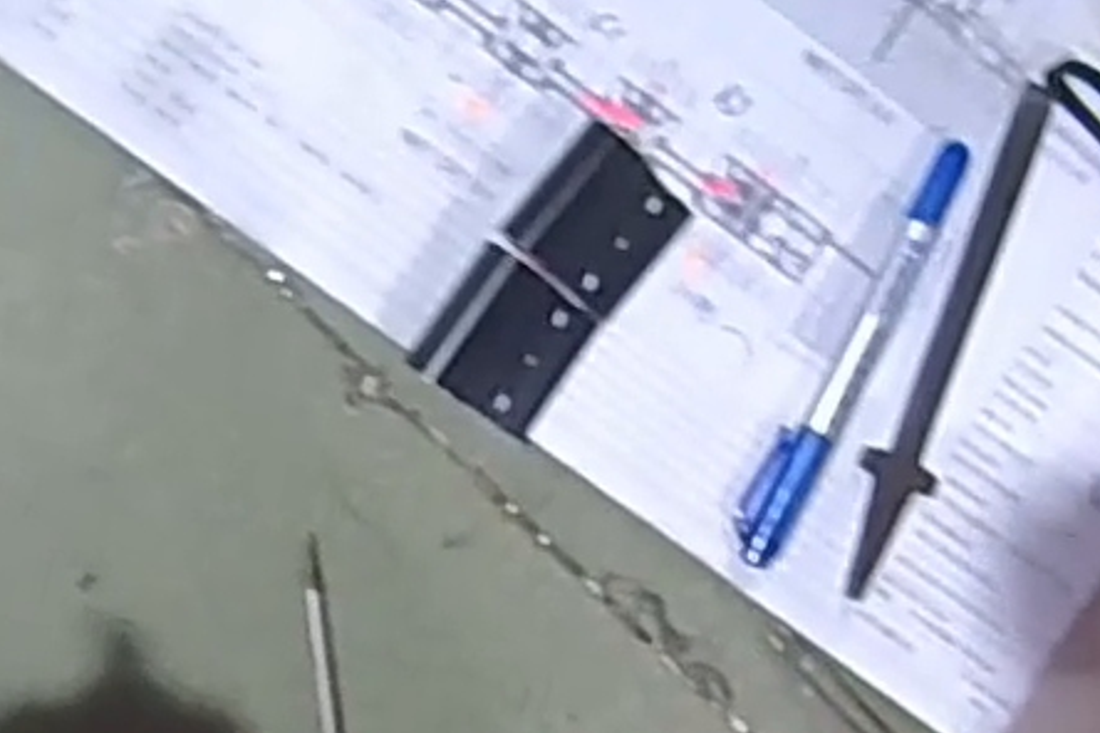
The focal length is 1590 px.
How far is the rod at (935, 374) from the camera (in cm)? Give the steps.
Edges: (1052, 106), (848, 569)
Real size parallel to the image plane ≈ 14.7 cm
Size in pixels = √((1052 - 848)² + (569 - 106)²) = 506 px
Distance from the camera = focal length × real size / size in pixels = 1590 × 14.7 / 506 = 46.2 cm
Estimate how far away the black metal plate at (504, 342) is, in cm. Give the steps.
Edges: (546, 279), (462, 402)
Real size parallel to the image plane ≈ 4.0 cm
Size in pixels = √((546 - 462)² + (402 - 279)²) = 149 px
Distance from the camera = focal length × real size / size in pixels = 1590 × 4.0 / 149 = 42.7 cm
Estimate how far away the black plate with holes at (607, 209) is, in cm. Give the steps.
Edges: (645, 160), (547, 273)
Real size parallel to the image plane ≈ 4.1 cm
Size in pixels = √((645 - 547)² + (273 - 160)²) = 150 px
Distance from the camera = focal length × real size / size in pixels = 1590 × 4.1 / 150 = 43.5 cm
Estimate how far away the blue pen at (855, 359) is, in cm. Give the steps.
Edges: (964, 143), (744, 557)
Real size parallel to the image plane ≈ 13.1 cm
Size in pixels = √((964 - 744)² + (557 - 143)²) = 469 px
Distance from the camera = focal length × real size / size in pixels = 1590 × 13.1 / 469 = 44.4 cm
